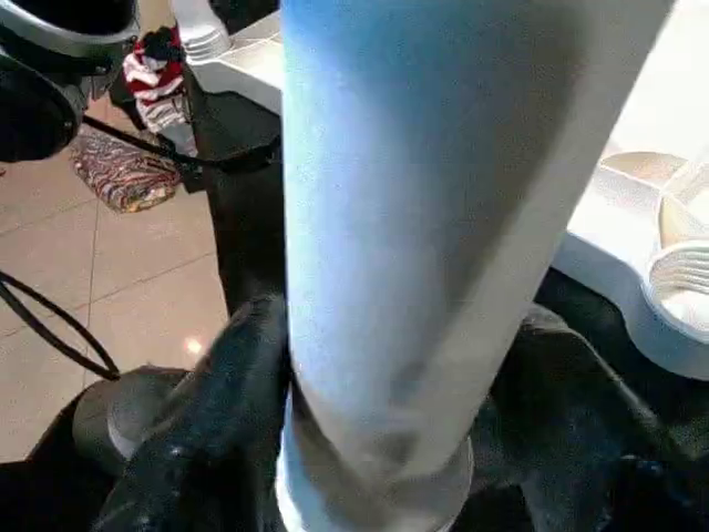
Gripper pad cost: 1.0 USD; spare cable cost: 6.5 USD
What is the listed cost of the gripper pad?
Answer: 1.0 USD
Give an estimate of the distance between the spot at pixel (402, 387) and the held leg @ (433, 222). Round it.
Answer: It comes to 1 inch.
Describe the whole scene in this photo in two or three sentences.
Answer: A pale, smooth cylindrical object stands between the dark fingers of a gripper, filling the middle of the view. White molded pieces rest on a dark surface behind it. At the left there is a light tiled floor with black cables, dark equipment and a patterned bundle of fabric.
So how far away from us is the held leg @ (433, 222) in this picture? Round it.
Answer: 2 inches, roughly.
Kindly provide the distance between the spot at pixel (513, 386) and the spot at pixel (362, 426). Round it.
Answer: It comes to 1 inch.
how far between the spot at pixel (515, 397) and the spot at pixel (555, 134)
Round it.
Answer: Straight line: 2 inches.
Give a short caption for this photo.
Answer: Gripper holding a pale cylindrical object
